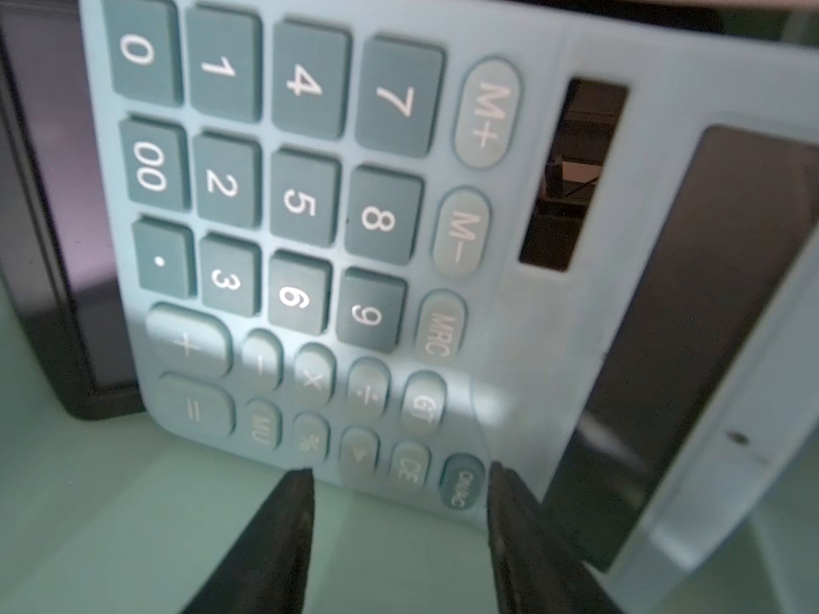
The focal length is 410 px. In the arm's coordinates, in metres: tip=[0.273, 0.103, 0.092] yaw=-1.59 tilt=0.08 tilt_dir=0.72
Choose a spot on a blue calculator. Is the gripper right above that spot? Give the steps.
Blue calculator: at (325, 214)
Where the gripper would land: (409, 450)
Offset right in the image ≈ -0.018 m
Offset up in the image ≈ 0.059 m
Image right, in the arm's axes = (cos(yaw), sin(yaw)) = (cos(-1.59), sin(-1.59)) = (-0.019, -1.000)
Image up, in the arm's axes = (-sin(yaw), cos(yaw)) = (1.000, -0.019)
Move = offset right × image right + offset up × image up = -0.018 × (-0.019, -1.000) + 0.059 × (1.000, -0.019) = (0.059, 0.017) m
Goal = tip + move = (0.273, 0.103) + (0.059, 0.017) = (0.332, 0.120) m
Distance to move = √(0.059² + 0.017²) = 0.061 m
Lined up (within 0.02 m)? 0.061 ≥ 0.02, so no
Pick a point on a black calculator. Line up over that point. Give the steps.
Black calculator: at (32, 214)
Where the gripper would land: (409, 450)
Offset right in the image ≈ -0.095 m
Offset up in the image ≈ 0.052 m
Image right, in the arm's axes = (cos(yaw), sin(yaw)) = (cos(-1.59), sin(-1.59)) = (-0.019, -1.000)
Image up, in the arm's axes = (-sin(yaw), cos(yaw)) = (1.000, -0.019)
Move = offset right × image right + offset up × image up = -0.095 × (-0.019, -1.000) + 0.052 × (1.000, -0.019) = (0.054, 0.094) m
Goal = tip + move = (0.273, 0.103) + (0.054, 0.094) = (0.327, 0.197) m
Distance to move = √(0.054² + 0.094²) = 0.108 m
Lined up already (within 0.02 m)? 0.108 ≥ 0.02, so no
